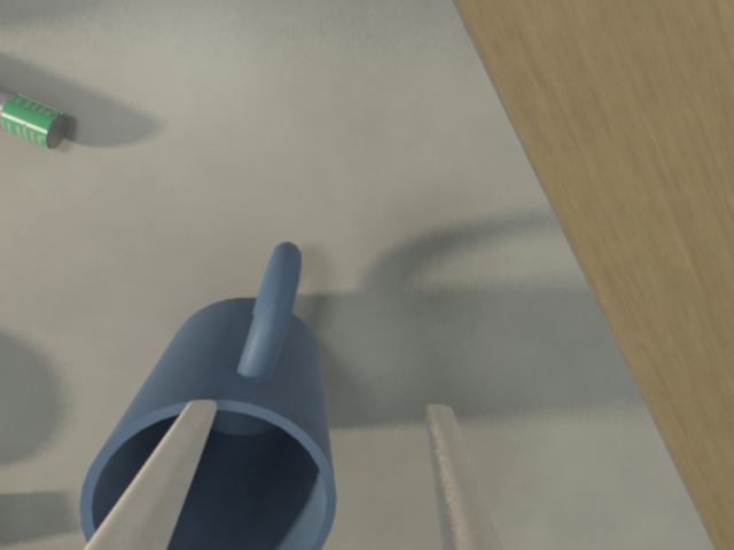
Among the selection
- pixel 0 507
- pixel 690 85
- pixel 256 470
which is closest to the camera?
pixel 256 470

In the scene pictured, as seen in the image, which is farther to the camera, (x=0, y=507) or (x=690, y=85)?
(x=690, y=85)

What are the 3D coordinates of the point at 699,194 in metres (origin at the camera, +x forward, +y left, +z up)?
(1.013, -0.711, 0.173)

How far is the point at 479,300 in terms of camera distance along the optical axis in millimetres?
224

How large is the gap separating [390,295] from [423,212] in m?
0.040

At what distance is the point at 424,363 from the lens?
0.750 ft

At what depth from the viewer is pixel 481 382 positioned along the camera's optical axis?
236 millimetres

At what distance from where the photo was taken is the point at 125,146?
18.5 cm

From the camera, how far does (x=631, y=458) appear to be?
262mm

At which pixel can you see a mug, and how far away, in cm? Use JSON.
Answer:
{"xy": [241, 452], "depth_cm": 20.8}

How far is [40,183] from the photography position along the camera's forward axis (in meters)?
0.184

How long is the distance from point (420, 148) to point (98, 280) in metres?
0.146

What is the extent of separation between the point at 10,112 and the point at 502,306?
0.211m

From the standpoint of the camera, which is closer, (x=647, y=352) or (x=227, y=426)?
(x=227, y=426)

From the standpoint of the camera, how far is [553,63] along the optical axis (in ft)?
2.947

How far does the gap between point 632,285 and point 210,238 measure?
107.2cm

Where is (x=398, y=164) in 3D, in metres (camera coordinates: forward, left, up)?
(0.202, -0.013, 0.047)

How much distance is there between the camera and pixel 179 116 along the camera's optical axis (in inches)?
7.29
